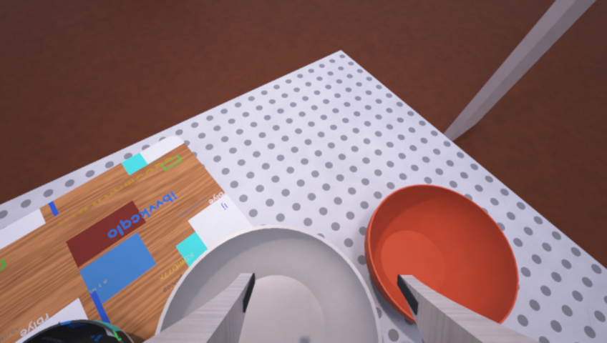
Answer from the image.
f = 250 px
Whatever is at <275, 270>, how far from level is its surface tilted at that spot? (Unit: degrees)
around 34°

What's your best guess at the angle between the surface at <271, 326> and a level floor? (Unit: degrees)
around 0°

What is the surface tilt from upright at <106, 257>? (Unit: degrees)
around 90°

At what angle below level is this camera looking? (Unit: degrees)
around 61°

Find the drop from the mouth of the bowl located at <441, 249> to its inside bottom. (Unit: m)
around 0.049 m

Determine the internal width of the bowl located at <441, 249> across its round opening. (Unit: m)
around 0.103 m

